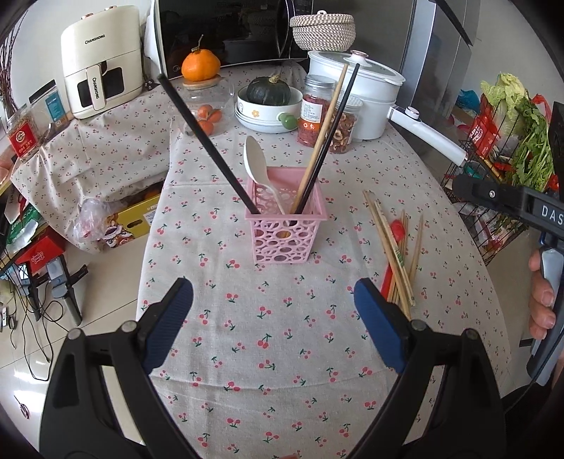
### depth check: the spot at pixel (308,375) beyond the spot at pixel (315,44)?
No

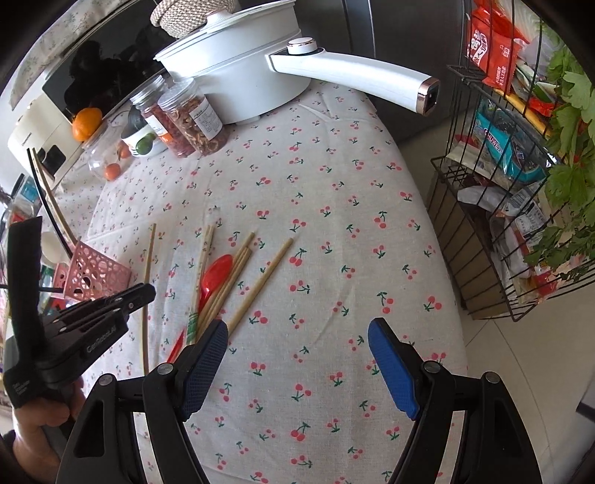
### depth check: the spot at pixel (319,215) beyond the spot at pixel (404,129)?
No

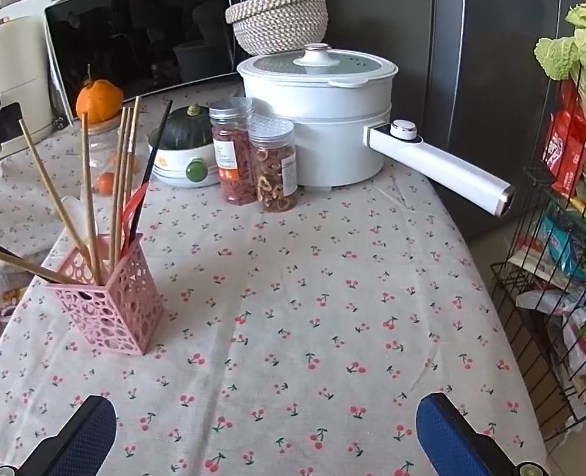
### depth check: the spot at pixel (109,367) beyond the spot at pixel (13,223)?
No

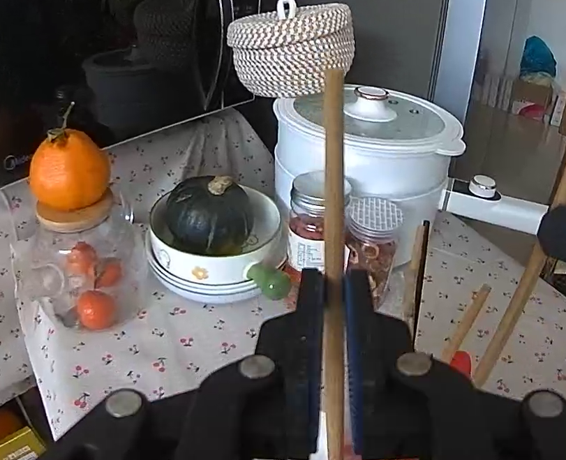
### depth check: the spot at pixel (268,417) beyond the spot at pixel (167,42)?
No

